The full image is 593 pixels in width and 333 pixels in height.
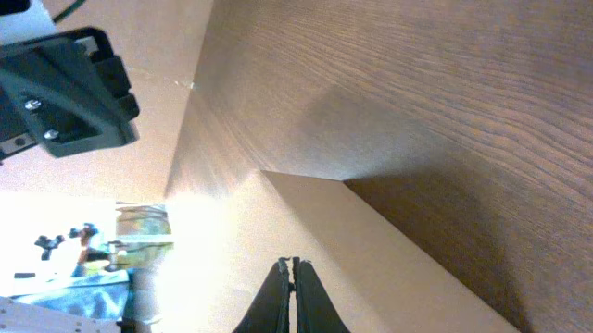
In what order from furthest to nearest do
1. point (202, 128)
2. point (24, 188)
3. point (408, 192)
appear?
point (24, 188) → point (202, 128) → point (408, 192)

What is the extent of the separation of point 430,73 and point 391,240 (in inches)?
5.33

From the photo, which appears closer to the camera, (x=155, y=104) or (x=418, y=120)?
(x=418, y=120)

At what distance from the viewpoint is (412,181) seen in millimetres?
239

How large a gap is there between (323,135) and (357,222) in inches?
5.35

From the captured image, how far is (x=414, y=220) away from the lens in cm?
23.4

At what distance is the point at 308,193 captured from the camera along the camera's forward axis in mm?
247

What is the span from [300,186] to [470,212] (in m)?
0.126

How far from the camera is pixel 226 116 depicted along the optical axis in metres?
0.611

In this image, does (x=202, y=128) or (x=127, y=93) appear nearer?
(x=127, y=93)

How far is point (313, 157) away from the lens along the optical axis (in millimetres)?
351

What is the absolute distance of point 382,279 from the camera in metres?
0.172

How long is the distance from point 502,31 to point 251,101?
0.386m

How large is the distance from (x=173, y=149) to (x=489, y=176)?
0.943 metres

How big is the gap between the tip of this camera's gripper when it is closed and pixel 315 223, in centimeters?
11.3

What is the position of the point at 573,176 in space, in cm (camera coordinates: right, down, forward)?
(14.9, 0.6, 15.9)

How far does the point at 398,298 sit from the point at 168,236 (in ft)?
2.823

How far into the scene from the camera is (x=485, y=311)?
0.580ft

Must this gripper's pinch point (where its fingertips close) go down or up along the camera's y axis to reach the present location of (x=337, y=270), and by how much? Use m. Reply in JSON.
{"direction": "down", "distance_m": 0.024}

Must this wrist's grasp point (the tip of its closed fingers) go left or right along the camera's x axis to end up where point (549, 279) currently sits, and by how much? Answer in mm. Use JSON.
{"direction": "right", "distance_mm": 139}

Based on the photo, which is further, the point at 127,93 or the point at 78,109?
the point at 127,93

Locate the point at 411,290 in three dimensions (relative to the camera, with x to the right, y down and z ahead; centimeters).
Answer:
(6.8, 7.2, 17.2)

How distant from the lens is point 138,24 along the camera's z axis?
773mm

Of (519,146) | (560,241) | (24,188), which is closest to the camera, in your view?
(560,241)

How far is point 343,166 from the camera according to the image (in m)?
0.309

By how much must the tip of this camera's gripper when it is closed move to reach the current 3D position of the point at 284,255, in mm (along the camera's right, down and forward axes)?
(-6, 25, 102)

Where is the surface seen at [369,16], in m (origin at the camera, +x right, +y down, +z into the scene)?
(0.077, -0.152, 0.304)
